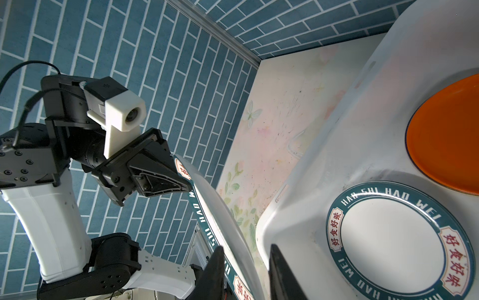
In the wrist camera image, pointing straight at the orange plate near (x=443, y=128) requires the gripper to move up.
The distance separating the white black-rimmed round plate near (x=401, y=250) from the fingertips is 326 millimeters.
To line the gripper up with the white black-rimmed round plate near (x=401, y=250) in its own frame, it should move 259 millimeters to the right and 161 millimeters down.
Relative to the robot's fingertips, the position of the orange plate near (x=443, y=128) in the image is higher.
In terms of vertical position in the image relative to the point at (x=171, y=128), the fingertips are further down.
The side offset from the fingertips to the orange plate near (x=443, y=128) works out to 299 millimeters to the right.
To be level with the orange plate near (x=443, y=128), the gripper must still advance 176 millimeters.
